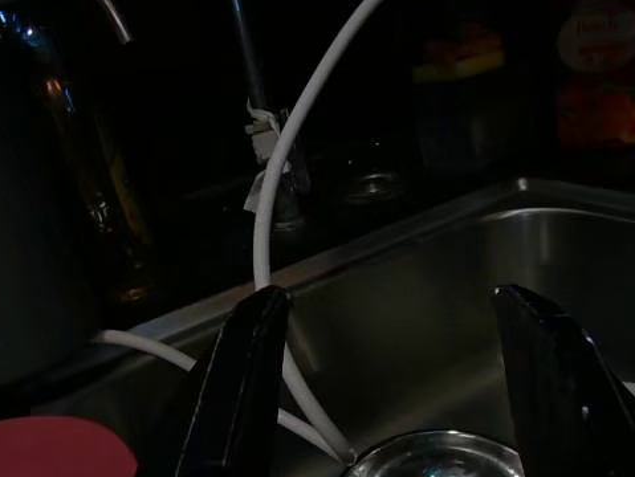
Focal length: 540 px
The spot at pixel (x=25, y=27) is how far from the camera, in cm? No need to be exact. 38 centimetres.
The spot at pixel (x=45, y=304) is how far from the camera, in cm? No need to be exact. 36 centimetres.
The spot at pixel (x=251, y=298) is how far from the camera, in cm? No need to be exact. 10 centimetres.
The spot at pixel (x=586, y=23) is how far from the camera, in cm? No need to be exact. 50 centimetres.
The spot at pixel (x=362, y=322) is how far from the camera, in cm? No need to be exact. 47 centimetres.
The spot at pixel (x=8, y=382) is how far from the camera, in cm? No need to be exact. 36 centimetres.
